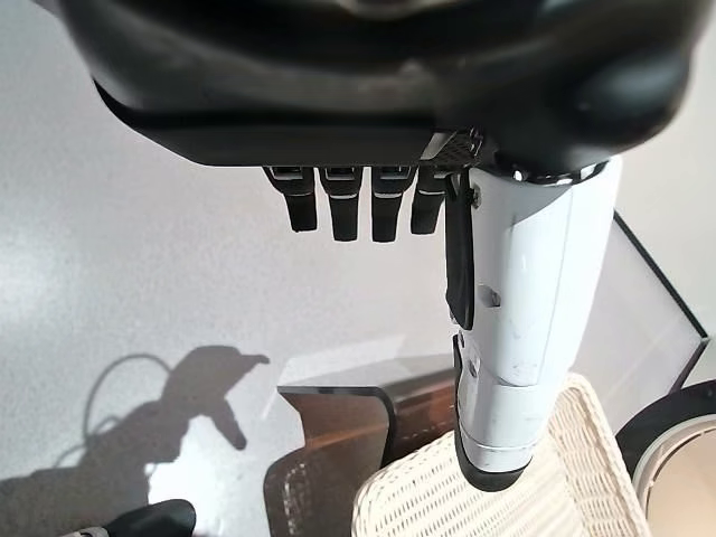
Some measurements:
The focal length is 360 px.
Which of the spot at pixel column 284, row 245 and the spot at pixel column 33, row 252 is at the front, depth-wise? The spot at pixel column 33, row 252
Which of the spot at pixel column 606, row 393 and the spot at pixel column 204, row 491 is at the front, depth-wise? The spot at pixel column 204, row 491
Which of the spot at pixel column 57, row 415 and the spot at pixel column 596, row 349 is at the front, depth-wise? The spot at pixel column 57, row 415
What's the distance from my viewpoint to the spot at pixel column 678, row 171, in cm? 166.2 centimetres
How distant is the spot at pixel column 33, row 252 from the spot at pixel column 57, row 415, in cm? 25.1 centimetres
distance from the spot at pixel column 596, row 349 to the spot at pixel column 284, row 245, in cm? 116.6 centimetres
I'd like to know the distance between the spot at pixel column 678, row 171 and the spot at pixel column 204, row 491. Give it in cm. 214.9 centimetres
